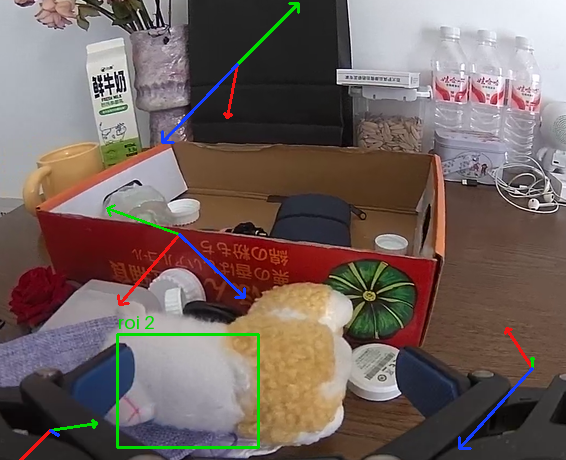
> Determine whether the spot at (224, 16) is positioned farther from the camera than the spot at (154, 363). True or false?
true
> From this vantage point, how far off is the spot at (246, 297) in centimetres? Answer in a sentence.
By my estimate, the spot at (246, 297) is 26.5 cm from the camera.
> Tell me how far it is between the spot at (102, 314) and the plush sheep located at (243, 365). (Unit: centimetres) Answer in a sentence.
A string stretched from the spot at (102, 314) to the plush sheep located at (243, 365) would measure 11.1 cm.
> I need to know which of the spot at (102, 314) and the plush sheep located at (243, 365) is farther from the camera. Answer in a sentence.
Seen from the camera, of the spot at (102, 314) and the plush sheep located at (243, 365) the further one is the spot at (102, 314).
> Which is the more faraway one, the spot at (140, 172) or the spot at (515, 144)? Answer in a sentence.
Of the two, the spot at (140, 172) and the spot at (515, 144), the farther is the spot at (515, 144).
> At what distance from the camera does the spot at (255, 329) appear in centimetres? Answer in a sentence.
The depth at the spot at (255, 329) is 16.6 cm.
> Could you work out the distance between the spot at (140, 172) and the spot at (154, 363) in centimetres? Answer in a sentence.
The estimated distance from the spot at (154, 363) to the spot at (140, 172) is 33.2 cm.
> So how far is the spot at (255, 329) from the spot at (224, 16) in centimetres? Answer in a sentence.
The distance separating the spot at (255, 329) and the spot at (224, 16) is roughly 56.2 cm.
